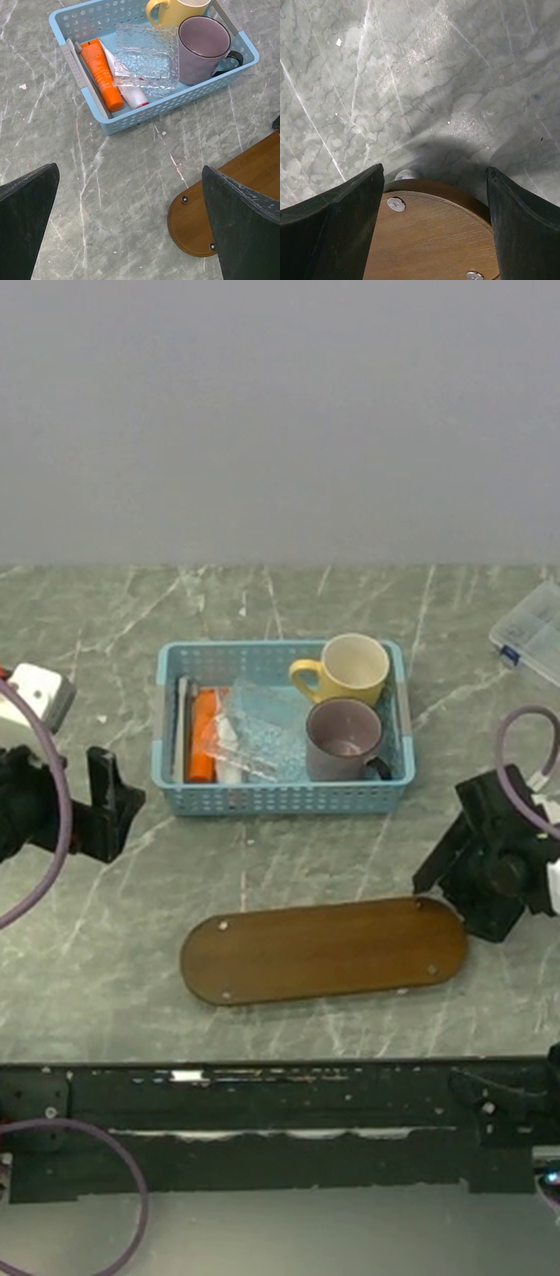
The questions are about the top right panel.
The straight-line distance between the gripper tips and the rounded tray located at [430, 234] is 1.7 in.
